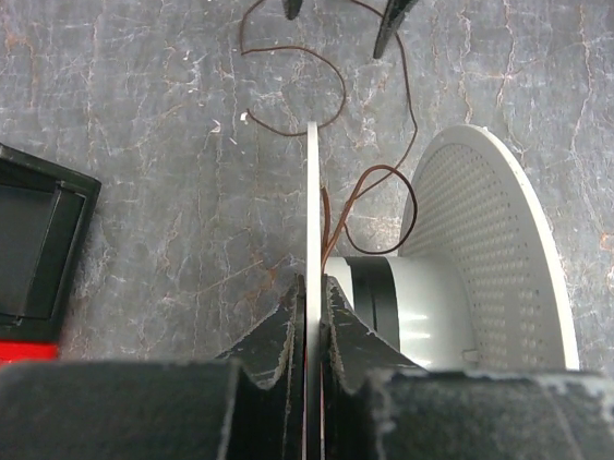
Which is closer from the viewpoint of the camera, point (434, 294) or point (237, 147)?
point (434, 294)

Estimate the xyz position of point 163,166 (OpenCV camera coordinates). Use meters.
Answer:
(-0.118, -0.052, 0.353)

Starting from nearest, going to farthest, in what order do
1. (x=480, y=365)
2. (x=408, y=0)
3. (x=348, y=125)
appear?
1. (x=480, y=365)
2. (x=408, y=0)
3. (x=348, y=125)

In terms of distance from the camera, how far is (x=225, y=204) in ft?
1.137

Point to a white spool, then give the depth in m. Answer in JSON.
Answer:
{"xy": [498, 254], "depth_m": 0.147}

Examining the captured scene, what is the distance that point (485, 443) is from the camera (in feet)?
0.098

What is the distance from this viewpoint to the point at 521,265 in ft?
0.432

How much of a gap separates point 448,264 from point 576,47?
12.31 inches

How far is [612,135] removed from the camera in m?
0.356

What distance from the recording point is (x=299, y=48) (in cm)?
37.3

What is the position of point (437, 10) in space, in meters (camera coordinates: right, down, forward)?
(0.118, -0.198, 0.381)

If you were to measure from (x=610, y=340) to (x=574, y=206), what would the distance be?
0.109m

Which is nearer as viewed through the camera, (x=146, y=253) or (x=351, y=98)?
(x=146, y=253)

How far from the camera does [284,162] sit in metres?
0.353

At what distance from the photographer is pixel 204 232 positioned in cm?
34.2

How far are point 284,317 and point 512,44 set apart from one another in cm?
37.7

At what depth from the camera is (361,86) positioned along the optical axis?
36.6cm

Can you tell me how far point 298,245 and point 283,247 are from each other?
0.040 ft
